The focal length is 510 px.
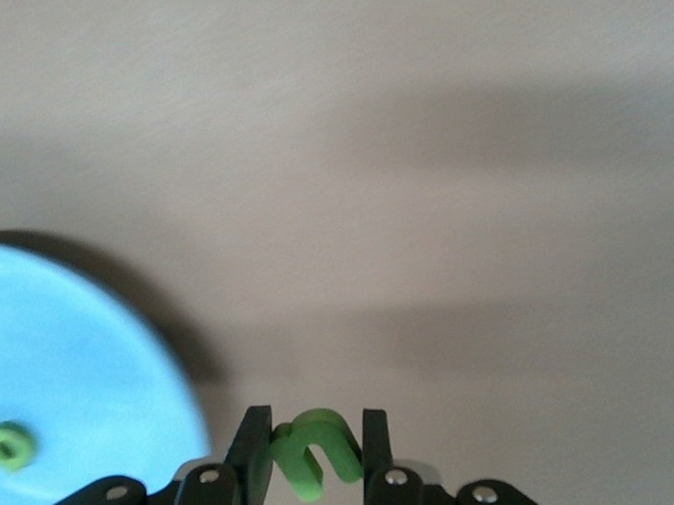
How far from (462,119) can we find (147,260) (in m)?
0.15

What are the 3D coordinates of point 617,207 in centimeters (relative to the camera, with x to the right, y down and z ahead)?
(11.5, -1.8, 20.6)

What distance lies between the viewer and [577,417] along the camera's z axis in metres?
0.23

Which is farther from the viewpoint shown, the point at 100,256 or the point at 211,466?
the point at 100,256

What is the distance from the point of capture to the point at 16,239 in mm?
236

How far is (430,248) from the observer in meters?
0.22

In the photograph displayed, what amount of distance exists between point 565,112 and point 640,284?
0.08m

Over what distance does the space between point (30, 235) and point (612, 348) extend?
0.876ft

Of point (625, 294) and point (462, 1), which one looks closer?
point (462, 1)

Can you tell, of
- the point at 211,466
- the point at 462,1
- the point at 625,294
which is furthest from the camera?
the point at 625,294

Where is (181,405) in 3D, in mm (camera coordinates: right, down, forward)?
(-67, 66, 218)

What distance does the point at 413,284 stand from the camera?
223mm

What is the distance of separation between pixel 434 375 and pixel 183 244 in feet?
0.42

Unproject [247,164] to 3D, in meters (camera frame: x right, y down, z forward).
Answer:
(-0.037, -0.037, 0.216)

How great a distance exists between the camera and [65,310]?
0.783 ft

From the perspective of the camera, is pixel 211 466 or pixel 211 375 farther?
pixel 211 375

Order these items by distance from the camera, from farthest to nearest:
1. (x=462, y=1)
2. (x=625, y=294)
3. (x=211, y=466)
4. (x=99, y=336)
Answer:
(x=99, y=336)
(x=625, y=294)
(x=462, y=1)
(x=211, y=466)

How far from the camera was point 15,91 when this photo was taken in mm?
217

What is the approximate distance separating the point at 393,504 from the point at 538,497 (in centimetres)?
18.2

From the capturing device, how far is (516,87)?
0.647 ft

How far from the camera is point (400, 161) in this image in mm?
209

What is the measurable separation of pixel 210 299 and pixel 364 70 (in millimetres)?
120

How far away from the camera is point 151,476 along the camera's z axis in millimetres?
261
